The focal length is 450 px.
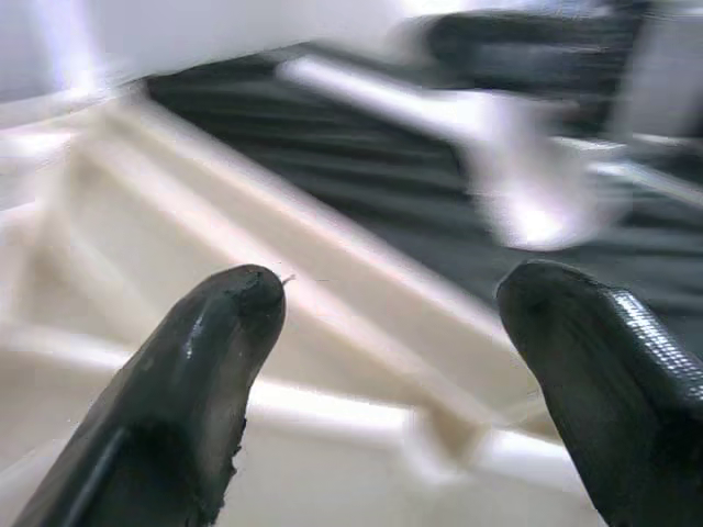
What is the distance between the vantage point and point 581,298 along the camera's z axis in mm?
72

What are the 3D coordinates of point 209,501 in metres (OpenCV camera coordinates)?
(-0.022, 0.035, 0.066)

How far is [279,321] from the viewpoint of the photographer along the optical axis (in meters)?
0.10

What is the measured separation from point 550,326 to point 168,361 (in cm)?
6.4

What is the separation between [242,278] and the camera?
8.4 cm

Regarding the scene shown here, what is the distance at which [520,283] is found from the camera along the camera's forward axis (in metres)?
0.09

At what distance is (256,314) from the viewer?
82 mm

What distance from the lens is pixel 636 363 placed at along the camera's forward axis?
0.203ft

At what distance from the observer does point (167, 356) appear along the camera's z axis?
61mm

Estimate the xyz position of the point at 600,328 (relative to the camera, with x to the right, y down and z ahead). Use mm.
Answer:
(37, 10, 68)

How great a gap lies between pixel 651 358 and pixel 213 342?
0.06 metres

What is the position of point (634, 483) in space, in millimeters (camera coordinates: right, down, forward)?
(39, 31, 63)

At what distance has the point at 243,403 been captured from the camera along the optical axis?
7.9cm

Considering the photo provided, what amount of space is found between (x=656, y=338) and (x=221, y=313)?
6.5cm

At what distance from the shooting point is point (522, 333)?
0.298 feet

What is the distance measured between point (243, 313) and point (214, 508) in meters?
0.03
